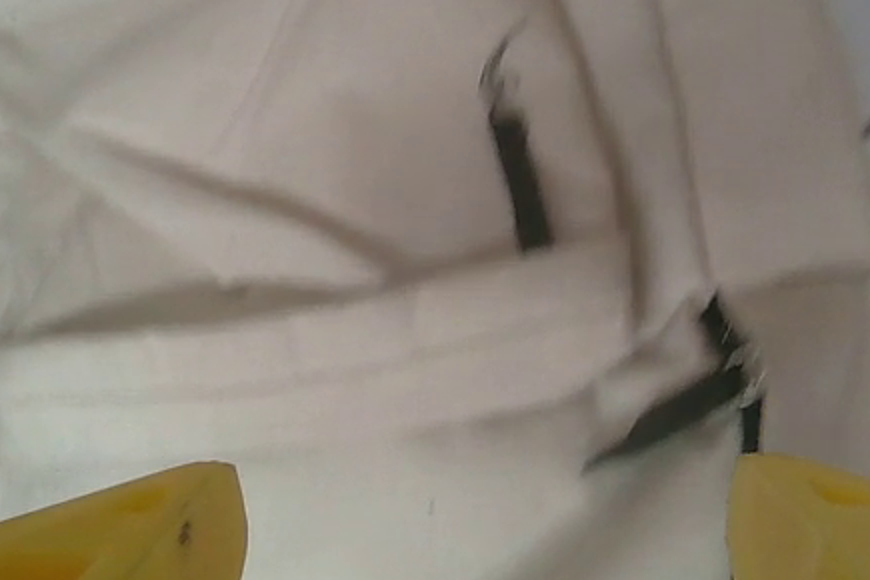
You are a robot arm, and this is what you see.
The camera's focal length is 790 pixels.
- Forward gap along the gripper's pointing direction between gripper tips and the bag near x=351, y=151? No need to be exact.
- Approximately 6 in.
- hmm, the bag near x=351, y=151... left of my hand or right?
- I'm going with left.
